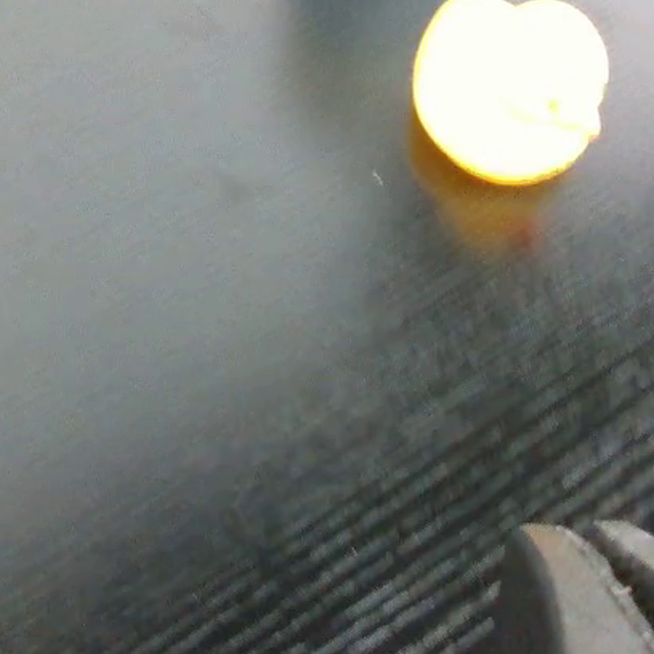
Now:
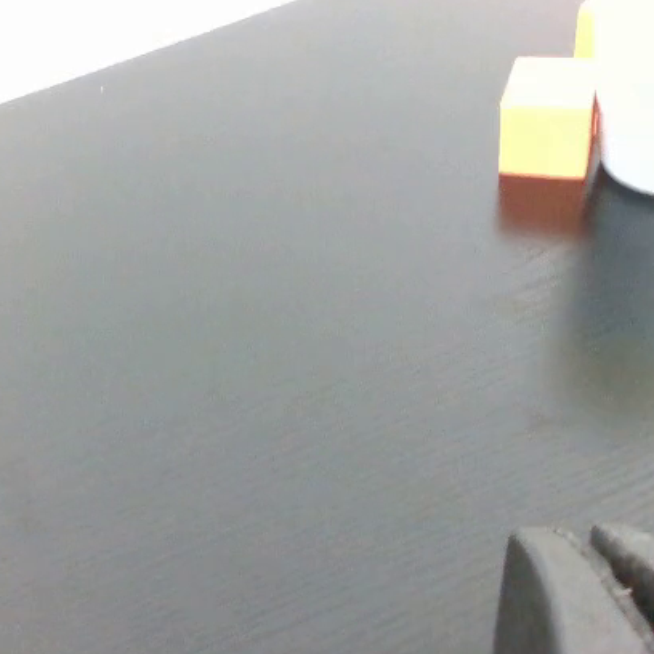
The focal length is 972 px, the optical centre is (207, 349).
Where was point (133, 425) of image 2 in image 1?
out of view
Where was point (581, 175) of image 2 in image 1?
out of view
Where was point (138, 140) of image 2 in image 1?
out of view
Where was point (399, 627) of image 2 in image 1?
[100, 486]
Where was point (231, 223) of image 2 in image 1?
out of view
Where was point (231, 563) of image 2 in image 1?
out of view
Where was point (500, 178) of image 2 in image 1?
out of view
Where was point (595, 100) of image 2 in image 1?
out of view
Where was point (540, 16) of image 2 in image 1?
out of view
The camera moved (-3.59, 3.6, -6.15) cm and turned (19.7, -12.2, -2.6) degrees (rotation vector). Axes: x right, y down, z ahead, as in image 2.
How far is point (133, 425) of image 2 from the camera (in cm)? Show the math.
In image 1: out of view, so can't triangulate
Depth by eye: about 36.7 cm
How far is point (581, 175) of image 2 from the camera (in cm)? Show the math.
In image 1: out of view, so can't triangulate
Depth by eye: about 42.8 cm
